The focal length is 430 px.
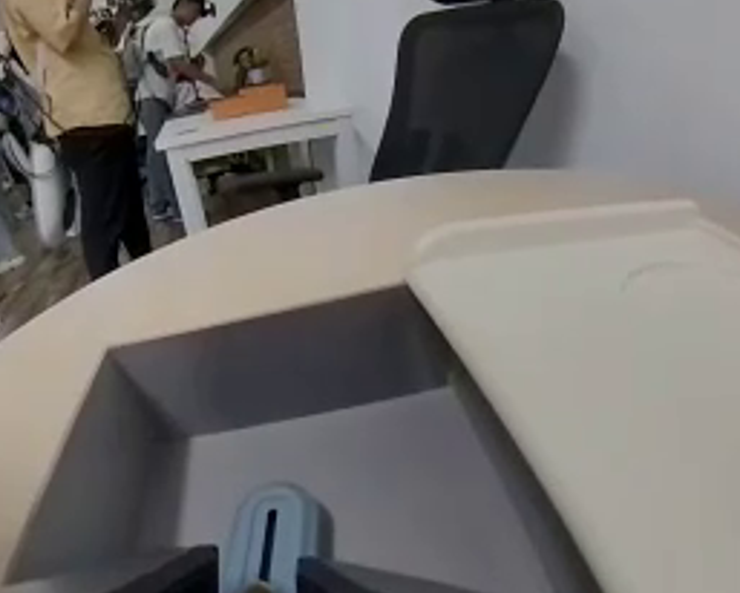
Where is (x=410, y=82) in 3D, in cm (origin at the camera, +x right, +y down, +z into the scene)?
(11.9, -55.1, 109.7)

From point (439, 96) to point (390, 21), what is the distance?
591mm

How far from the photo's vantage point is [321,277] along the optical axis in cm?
32.8

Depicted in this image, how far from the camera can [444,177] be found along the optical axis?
573 mm

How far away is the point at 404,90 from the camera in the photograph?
1.111 metres

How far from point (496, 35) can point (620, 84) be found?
270 millimetres

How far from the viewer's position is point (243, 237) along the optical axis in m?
0.418

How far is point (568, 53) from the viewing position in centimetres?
80.6

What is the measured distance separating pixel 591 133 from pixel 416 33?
0.547 metres

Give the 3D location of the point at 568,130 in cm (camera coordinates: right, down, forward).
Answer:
(41.1, -33.4, 86.9)

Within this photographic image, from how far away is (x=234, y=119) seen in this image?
143.3 cm

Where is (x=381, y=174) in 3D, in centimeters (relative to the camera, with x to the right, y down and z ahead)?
(3.6, -32.4, 115.9)

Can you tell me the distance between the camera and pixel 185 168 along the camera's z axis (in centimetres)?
119.4

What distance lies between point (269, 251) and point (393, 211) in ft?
0.493

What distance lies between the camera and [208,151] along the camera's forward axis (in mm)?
1190

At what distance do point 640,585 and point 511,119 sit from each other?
84.8 centimetres

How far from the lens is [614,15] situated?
684 mm
